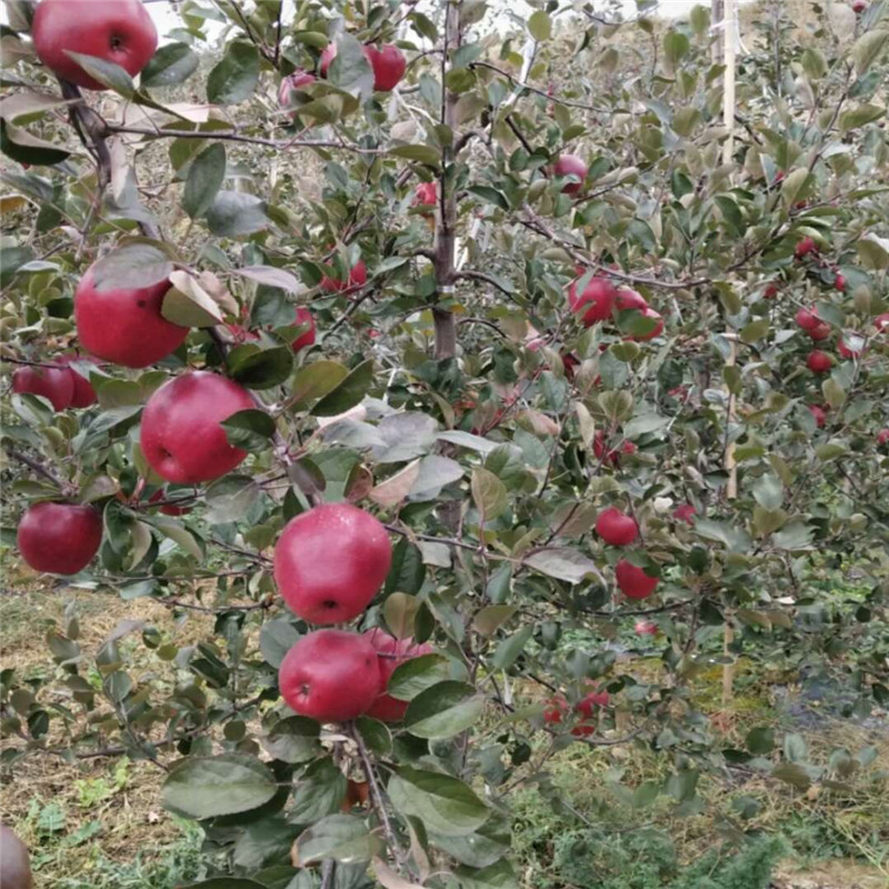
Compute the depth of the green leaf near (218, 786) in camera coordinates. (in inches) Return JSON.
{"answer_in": 38.3}

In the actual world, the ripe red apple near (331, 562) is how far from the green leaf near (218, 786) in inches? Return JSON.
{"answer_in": 7.1}

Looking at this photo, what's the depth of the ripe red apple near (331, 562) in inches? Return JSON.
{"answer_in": 36.5}

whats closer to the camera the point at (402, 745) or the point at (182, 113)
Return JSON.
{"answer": "point at (182, 113)"}

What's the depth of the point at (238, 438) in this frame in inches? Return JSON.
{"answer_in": 36.4}

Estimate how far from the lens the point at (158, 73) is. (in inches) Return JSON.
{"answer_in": 37.7}

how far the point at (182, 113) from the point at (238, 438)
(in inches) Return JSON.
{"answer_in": 8.2}

